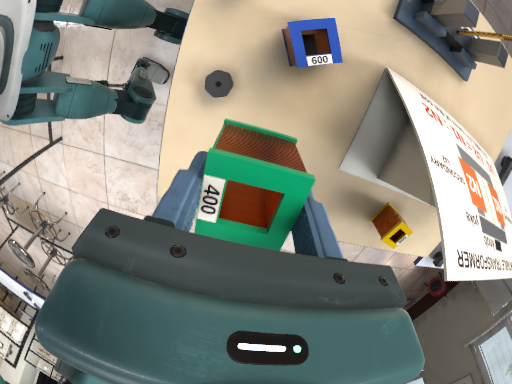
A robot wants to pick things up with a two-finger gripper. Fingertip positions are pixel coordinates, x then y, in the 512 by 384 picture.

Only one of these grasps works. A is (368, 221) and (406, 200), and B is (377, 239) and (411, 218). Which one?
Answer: B

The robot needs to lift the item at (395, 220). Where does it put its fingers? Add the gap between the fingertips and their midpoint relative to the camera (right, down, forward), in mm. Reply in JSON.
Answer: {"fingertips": [[377, 235], [404, 215]], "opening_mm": 71, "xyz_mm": [281, 71, 399]}

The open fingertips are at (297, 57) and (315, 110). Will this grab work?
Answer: No

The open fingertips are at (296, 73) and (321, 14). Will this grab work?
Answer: Yes

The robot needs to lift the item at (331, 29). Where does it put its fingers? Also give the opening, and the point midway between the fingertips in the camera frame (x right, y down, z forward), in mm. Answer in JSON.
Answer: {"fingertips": [[304, 16], [315, 71]], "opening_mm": 75, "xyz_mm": [68, -186, 230]}

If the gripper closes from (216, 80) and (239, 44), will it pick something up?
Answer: No

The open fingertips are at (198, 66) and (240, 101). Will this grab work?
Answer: Yes

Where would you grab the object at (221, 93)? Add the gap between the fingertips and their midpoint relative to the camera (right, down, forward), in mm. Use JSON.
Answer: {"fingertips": [[209, 66], [232, 100]], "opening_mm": 61, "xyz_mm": [-50, -154, 286]}

